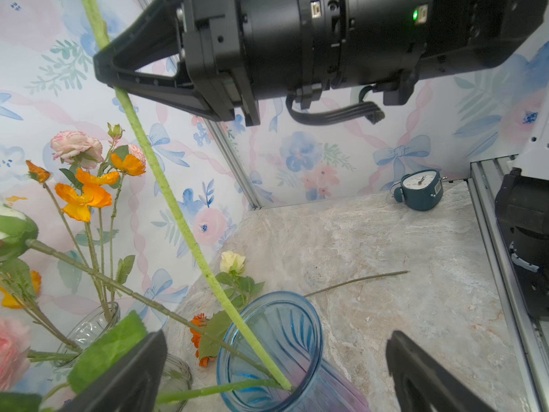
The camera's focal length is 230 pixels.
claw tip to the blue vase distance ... 15.2 centimetres
